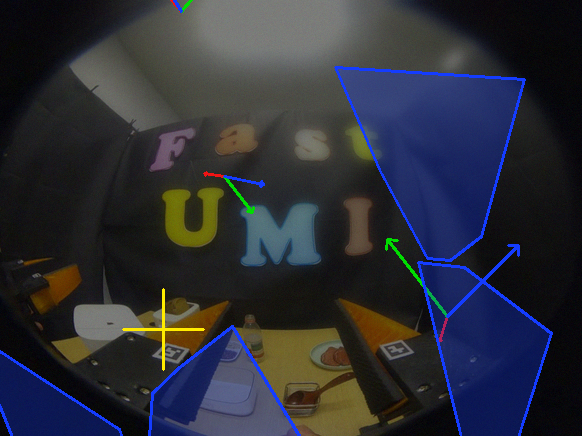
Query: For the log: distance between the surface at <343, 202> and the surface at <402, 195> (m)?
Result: Approx. 0.323 meters.
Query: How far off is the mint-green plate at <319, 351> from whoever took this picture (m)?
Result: Approx. 0.530 meters.
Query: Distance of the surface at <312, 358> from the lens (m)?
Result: Approx. 0.476 meters.
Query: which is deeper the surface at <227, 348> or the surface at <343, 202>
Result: The surface at <343, 202>.
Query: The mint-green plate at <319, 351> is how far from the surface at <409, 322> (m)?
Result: Approx. 0.550 meters.
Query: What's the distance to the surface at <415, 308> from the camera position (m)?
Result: Approx. 0.731 meters.
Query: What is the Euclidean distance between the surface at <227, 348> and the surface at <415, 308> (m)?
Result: Approx. 0.886 meters.
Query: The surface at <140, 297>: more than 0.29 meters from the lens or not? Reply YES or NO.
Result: YES.
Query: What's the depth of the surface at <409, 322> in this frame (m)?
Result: Approx. 0.721 meters.
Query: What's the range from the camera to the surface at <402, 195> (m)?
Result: Approx. 0.862 meters.
